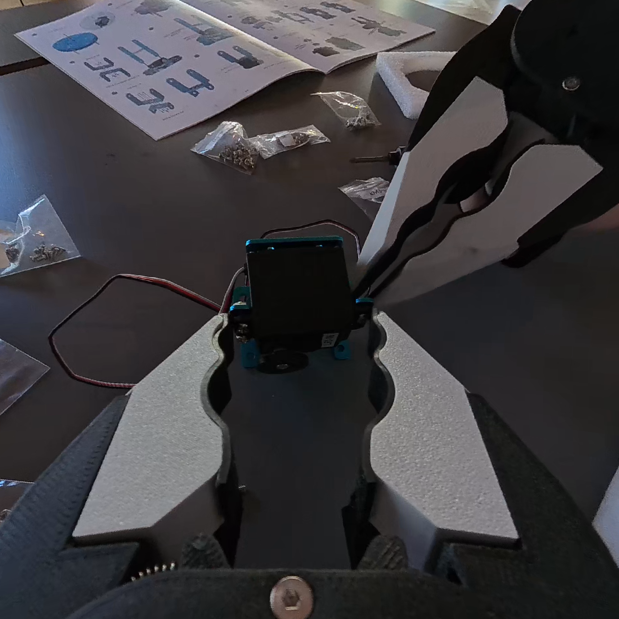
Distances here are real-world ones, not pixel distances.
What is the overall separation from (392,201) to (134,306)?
15.1 centimetres

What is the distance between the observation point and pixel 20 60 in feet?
1.294

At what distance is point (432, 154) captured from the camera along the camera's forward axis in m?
0.161

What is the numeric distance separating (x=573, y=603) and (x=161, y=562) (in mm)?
67

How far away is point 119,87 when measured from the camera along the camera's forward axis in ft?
1.217

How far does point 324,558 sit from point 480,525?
4.00 inches

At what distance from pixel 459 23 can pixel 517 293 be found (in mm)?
491

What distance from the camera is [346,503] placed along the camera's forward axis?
0.149m

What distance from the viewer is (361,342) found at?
0.203 m

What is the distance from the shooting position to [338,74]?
0.420 metres

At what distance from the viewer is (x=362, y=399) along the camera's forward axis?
0.594ft

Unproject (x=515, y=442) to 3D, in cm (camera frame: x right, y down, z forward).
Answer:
(4.4, 2.9, 7.6)

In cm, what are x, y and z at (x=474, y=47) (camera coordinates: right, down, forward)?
(6.9, -10.8, 16.7)

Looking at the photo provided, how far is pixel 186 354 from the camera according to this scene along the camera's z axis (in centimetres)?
10.6

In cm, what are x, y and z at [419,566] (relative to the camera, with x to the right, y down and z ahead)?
(2.0, 4.8, 6.3)

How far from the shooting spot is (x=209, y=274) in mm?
228

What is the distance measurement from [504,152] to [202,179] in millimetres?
207
